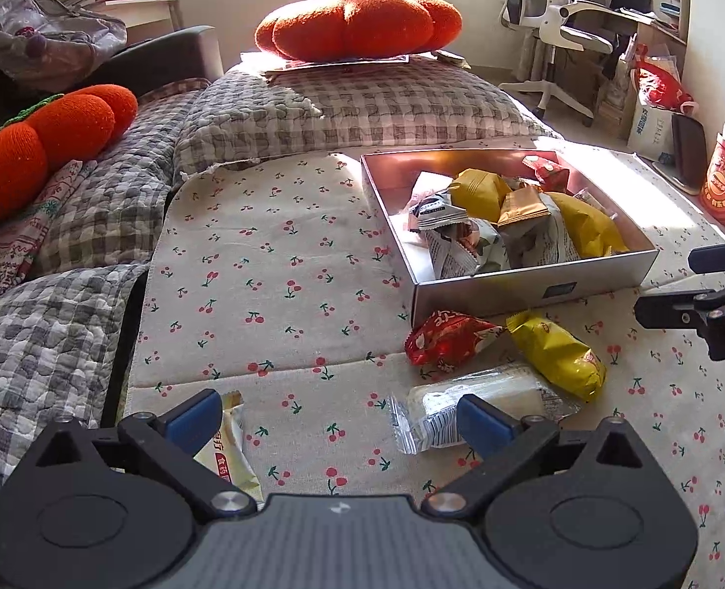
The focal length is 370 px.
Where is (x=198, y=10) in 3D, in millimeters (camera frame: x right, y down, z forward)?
(-895, -1643, 1466)

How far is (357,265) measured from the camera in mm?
312

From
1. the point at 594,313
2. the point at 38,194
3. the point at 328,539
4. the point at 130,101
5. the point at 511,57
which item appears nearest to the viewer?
the point at 328,539

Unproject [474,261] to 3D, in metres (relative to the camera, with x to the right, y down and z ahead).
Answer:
(0.076, -0.023, 0.240)

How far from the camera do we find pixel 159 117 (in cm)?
50.6

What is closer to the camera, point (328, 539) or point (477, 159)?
point (328, 539)

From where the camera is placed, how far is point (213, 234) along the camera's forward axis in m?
0.345

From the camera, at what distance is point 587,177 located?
0.347 m

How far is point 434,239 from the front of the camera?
0.915 feet

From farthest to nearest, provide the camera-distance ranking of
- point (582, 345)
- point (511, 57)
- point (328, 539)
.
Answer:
point (511, 57) > point (582, 345) > point (328, 539)

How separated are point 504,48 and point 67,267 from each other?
2.670 m

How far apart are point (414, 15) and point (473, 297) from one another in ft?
1.496

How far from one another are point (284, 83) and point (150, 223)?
35.0 centimetres

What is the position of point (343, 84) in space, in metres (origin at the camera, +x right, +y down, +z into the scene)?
(-0.024, -0.320, 0.495)

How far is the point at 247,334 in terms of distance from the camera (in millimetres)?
259

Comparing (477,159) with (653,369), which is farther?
(477,159)

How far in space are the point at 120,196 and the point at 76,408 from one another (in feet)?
0.772

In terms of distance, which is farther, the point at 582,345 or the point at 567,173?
the point at 567,173

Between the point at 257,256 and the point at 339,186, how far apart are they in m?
0.136

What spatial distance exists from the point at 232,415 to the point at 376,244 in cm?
19.8

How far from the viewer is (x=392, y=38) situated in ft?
1.471

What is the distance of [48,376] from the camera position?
18.9 centimetres

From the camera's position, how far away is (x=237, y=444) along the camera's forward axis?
7.38 inches
